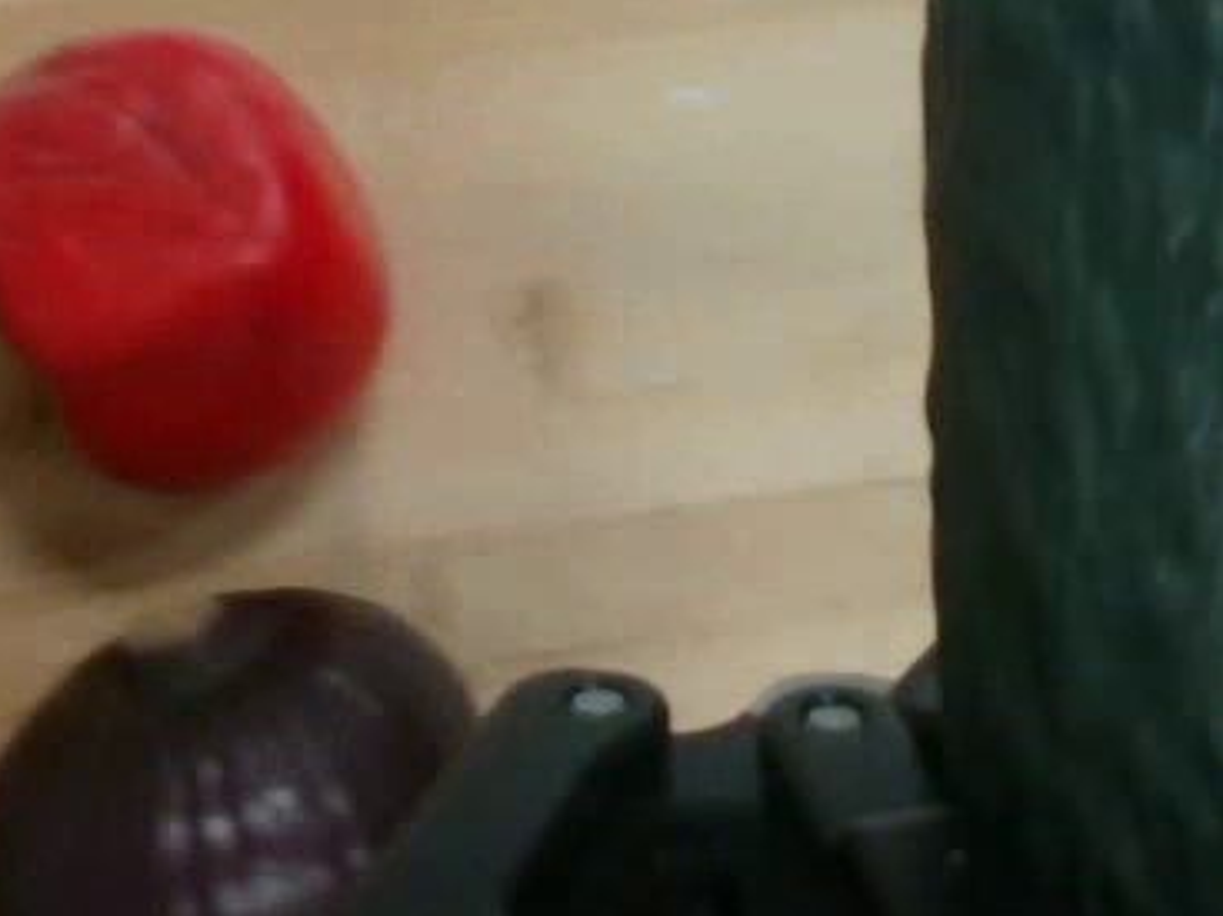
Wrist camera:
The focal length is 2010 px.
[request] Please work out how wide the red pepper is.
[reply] Roughly 0.063 m.
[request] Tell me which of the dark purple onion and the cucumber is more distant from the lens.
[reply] The dark purple onion is the farther one.
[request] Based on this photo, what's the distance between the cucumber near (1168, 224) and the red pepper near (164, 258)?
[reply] Looks like 0.241 m.
